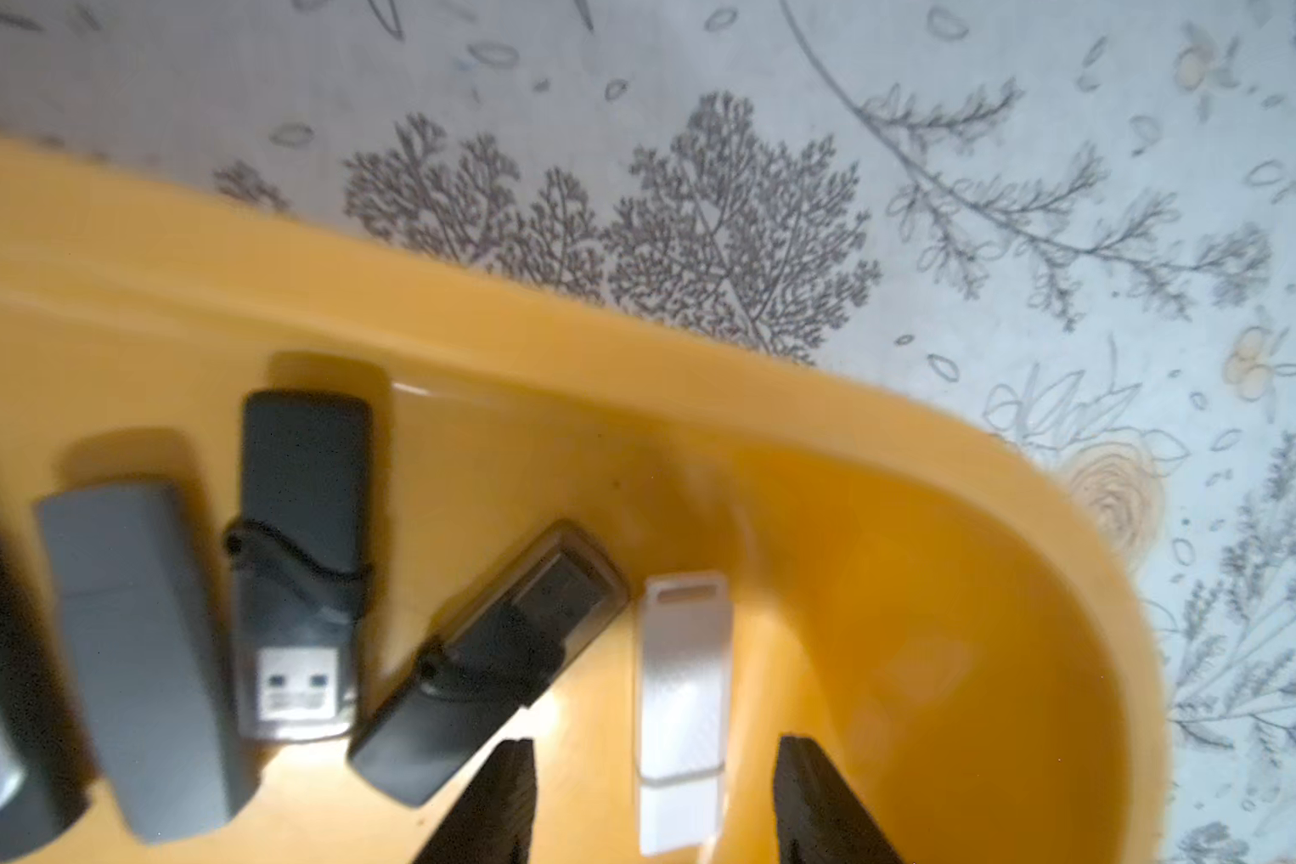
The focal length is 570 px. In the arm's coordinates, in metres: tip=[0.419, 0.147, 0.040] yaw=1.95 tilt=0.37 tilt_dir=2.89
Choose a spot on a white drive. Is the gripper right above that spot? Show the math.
White drive: at (680, 703)
Spot straight below the gripper: (642, 715)
Error right in the image ~ 0.007 m
Error up in the image ~ 0.001 m
Image right, in the arm's axes = (cos(yaw), sin(yaw)) = (cos(1.95), sin(1.95)) = (-0.370, 0.929)
Image up, in the arm's axes = (-sin(yaw), cos(yaw)) = (-0.929, -0.370)
Move = error right * image right + error up * image up = 0.007 * (-0.370, 0.929) + 0.001 * (-0.929, -0.370) = (-0.004, 0.006) m
Target = tip + move = (0.419, 0.147) + (-0.004, 0.006) = (0.415, 0.153) m
Distance to move = sqrt((-0.004)**2 + 0.006**2) = 0.007 m
Lined up (within 0.02 m)? 0.007 < 0.02, so yes
